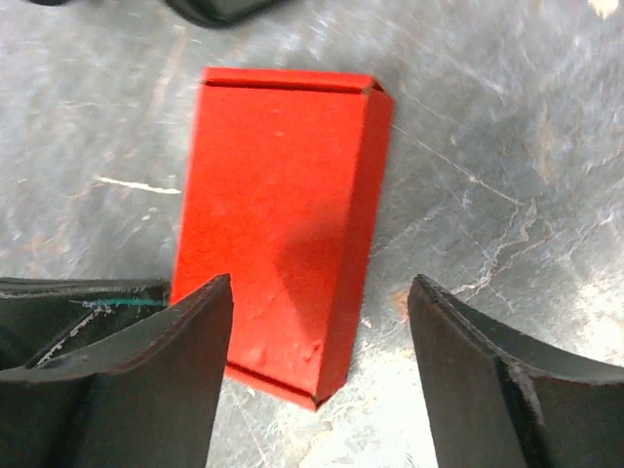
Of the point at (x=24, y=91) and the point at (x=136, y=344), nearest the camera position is the point at (x=136, y=344).
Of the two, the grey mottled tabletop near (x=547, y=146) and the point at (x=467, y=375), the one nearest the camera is the point at (x=467, y=375).
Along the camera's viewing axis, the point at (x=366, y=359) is 18.1 cm out.
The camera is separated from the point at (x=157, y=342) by 8.7 cm.
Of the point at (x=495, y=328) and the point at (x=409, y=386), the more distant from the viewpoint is the point at (x=409, y=386).
